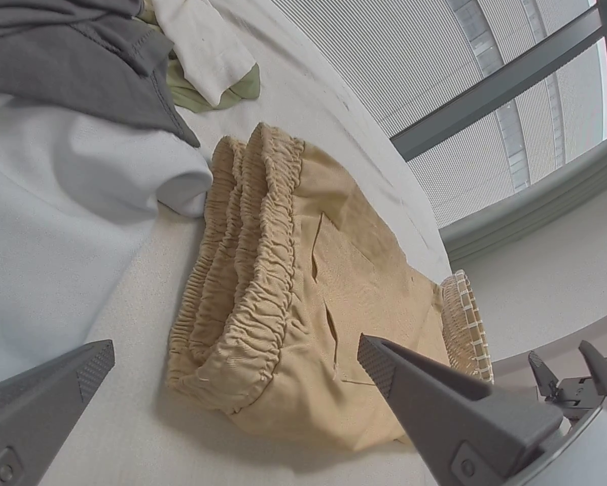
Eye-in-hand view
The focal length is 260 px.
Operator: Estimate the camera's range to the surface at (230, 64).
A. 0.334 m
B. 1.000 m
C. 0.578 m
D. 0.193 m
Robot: D
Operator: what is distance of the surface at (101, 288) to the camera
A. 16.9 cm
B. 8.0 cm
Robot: B
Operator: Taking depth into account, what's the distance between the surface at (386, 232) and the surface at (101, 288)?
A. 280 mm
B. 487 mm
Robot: A
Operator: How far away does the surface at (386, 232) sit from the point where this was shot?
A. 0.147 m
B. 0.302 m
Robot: B
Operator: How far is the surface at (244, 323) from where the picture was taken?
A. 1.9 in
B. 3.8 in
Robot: B
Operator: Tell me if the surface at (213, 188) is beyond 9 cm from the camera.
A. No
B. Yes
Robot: B
